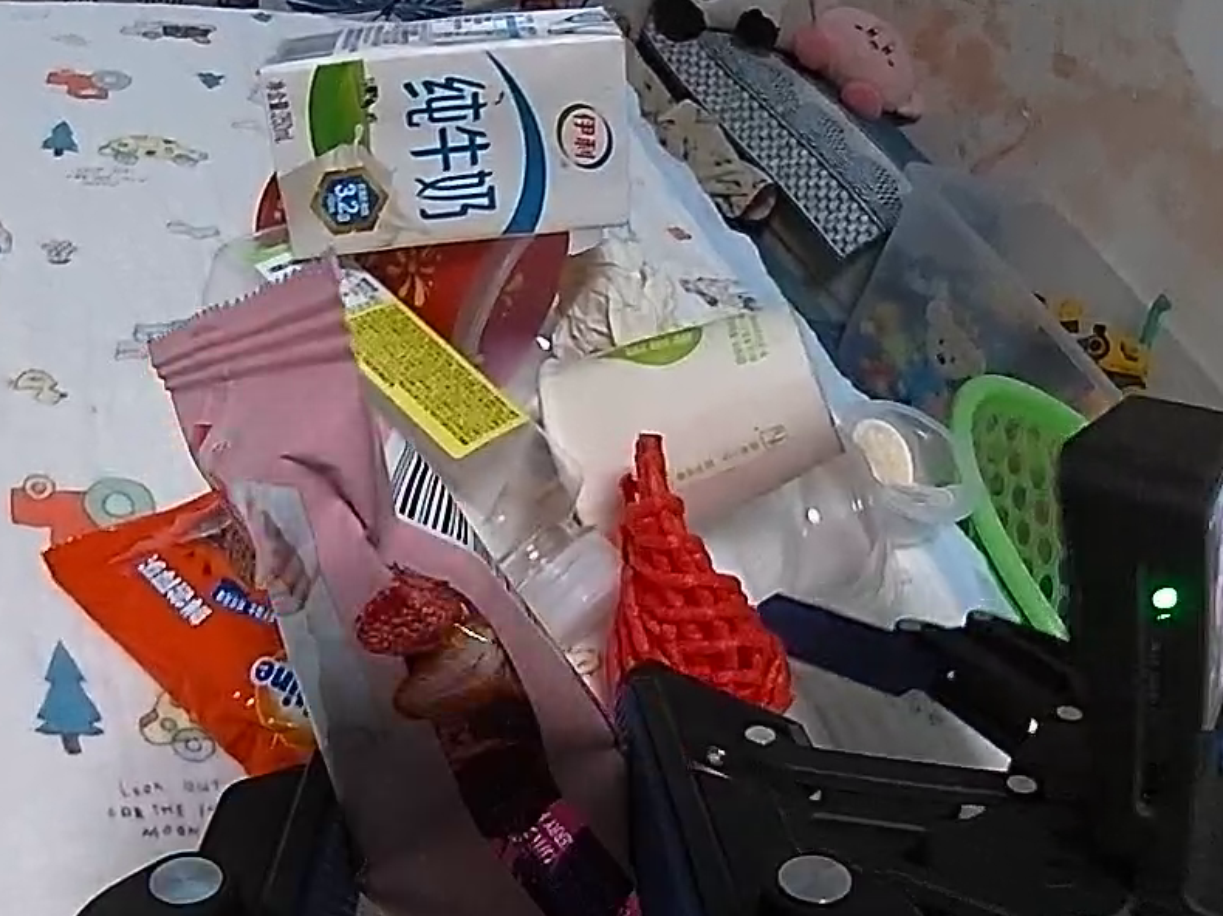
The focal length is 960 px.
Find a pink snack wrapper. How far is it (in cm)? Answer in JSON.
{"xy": [477, 769], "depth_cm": 10.1}
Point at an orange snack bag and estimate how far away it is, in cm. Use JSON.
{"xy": [167, 582], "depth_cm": 24.7}
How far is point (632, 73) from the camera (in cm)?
121.9
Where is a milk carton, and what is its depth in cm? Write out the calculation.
Location: (460, 127)
Edges: (272, 146), (633, 112)
Apparent size = √((633 − 272)² + (146 − 112)²) = 363 px
True size ≈ 10.7 cm
Depth = focal length × true size ÷ apparent size = 960 × 10.7 ÷ 363 = 28.3 cm
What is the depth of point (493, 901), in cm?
10.0
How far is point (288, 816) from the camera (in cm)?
9.1
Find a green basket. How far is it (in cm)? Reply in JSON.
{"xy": [1011, 427], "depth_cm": 53.3}
